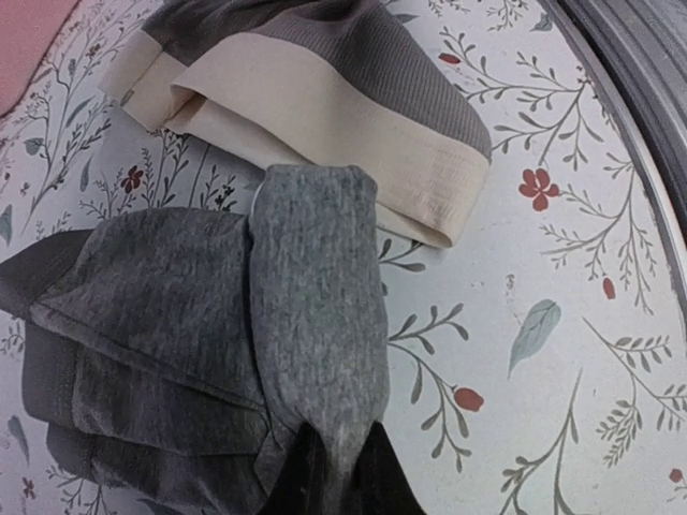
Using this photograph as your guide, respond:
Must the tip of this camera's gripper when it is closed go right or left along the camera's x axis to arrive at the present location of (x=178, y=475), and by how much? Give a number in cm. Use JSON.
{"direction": "left", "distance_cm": 5.0}

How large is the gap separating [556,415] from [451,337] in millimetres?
49

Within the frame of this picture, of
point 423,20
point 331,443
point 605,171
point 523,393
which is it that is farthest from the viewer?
point 423,20

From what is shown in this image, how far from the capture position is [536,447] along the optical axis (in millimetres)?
101

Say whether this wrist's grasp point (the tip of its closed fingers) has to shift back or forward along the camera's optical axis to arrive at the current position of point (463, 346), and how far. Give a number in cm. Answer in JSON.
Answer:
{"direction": "forward", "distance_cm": 2.3}

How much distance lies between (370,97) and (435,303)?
0.267ft

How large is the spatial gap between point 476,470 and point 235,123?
0.492 ft

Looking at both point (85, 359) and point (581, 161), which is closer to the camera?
point (85, 359)

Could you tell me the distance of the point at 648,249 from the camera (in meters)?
0.12

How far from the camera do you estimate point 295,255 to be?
0.291 ft

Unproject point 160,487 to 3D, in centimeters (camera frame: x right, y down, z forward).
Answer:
(-5.7, 7.4, 9.0)

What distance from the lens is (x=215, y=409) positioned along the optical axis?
0.307ft

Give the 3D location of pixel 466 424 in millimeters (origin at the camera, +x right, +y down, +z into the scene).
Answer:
(42, 57, 108)

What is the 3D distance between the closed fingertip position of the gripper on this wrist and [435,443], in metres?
0.04

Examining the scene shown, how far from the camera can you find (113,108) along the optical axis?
0.18m

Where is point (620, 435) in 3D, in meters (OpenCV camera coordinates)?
(0.104, 0.067, 0.096)

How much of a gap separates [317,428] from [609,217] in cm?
13.7

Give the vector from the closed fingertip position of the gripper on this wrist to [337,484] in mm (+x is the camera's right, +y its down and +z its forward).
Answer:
(-1, 4, -18)

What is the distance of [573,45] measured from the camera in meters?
0.16

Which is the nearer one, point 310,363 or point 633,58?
point 310,363

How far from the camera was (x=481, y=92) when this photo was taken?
0.492 ft

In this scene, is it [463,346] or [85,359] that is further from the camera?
[463,346]

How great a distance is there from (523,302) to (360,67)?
107mm

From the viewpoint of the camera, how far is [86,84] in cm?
19.7

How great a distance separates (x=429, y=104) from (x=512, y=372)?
103 mm

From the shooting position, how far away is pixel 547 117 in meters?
0.14

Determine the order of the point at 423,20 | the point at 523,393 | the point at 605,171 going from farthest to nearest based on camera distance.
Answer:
the point at 423,20, the point at 605,171, the point at 523,393
